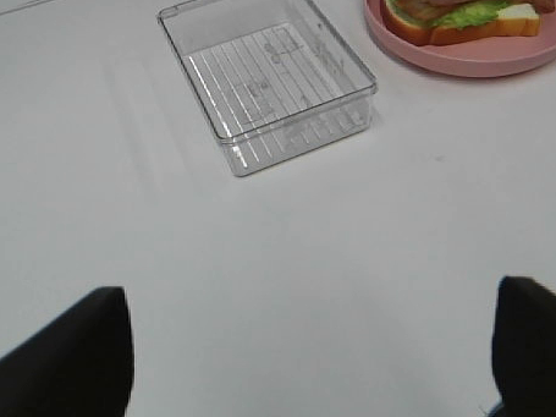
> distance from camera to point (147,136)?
52.0 cm.
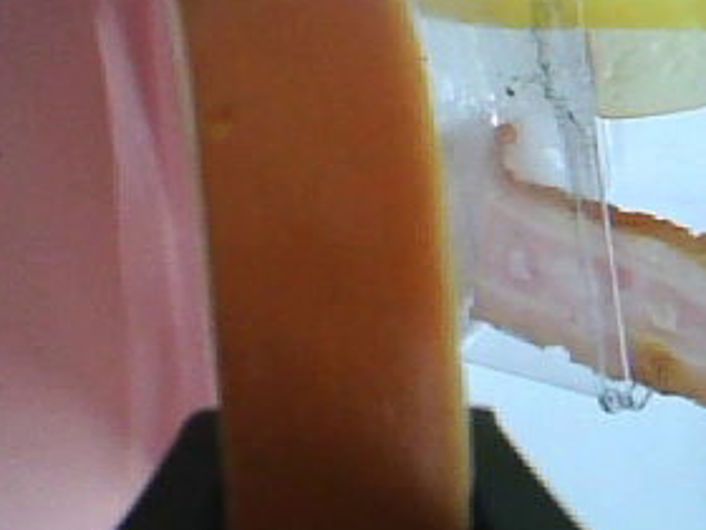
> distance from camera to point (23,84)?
19.2 cm.
